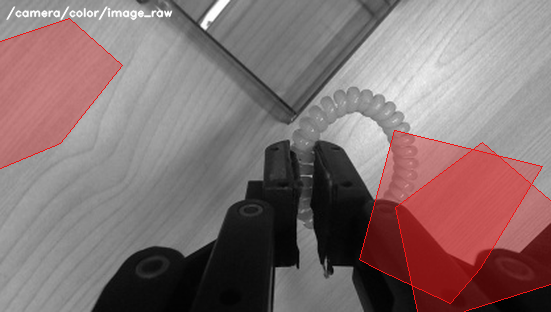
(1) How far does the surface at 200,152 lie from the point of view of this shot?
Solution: 16.8 cm
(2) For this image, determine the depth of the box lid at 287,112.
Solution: 16.5 cm
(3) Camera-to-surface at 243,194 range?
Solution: 17.1 cm
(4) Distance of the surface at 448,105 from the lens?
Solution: 16.8 cm
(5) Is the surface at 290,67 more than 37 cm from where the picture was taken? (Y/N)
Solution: N
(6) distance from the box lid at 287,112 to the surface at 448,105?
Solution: 9.6 cm
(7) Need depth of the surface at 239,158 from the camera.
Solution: 16.9 cm
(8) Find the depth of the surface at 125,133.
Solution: 16.5 cm
